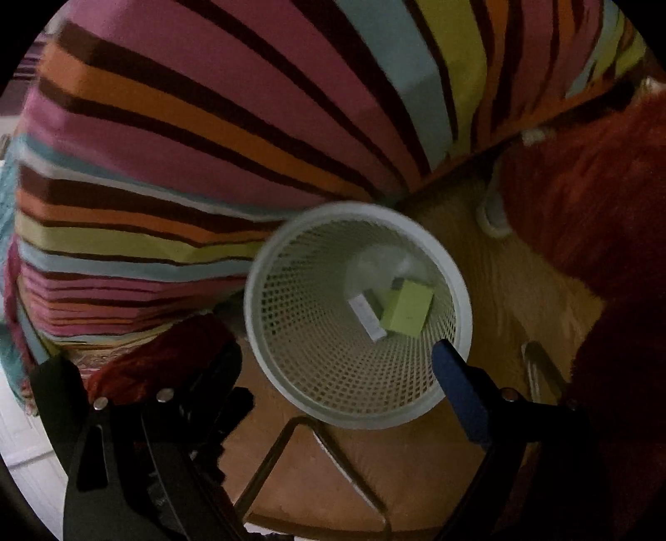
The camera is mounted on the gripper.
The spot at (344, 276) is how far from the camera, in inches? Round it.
~18 inches

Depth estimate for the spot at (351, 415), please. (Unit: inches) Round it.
~11 inches

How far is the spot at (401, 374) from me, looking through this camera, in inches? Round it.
~12 inches

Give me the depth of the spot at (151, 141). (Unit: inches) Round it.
~4 inches

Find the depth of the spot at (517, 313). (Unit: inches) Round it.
~15 inches

